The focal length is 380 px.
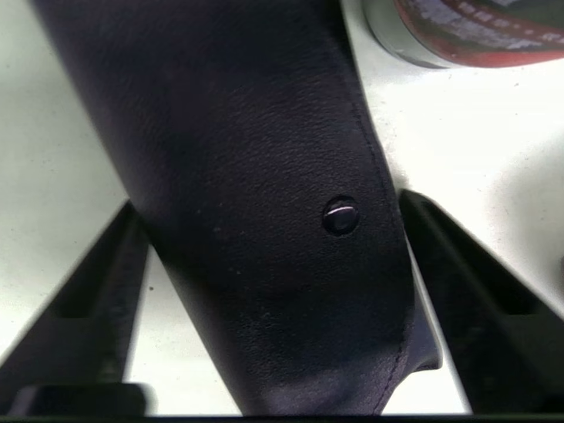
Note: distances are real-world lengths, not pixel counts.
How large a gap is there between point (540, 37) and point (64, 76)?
116mm

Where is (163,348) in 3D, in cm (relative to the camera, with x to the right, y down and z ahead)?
(-4.6, 5.3, 14.3)

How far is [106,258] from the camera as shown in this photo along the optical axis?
0.279 ft

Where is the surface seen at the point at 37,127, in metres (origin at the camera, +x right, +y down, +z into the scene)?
(-0.077, -0.026, 0.111)

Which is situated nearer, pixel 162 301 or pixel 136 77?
pixel 136 77

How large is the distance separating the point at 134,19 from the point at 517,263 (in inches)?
5.64

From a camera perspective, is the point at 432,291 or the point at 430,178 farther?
the point at 430,178

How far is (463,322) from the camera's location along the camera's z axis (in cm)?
8.9

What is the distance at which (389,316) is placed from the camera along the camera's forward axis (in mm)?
106

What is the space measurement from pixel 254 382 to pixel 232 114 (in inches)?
2.83

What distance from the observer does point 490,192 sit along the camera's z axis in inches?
5.16

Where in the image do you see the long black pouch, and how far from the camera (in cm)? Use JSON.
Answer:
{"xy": [247, 176], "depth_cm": 8.6}

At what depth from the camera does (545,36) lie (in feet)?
0.22

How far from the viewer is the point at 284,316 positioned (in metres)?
0.10

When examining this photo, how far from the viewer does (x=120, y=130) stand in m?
0.08

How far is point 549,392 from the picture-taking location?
0.215ft

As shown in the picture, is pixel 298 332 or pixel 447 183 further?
pixel 447 183

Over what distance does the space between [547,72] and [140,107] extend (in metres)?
0.12
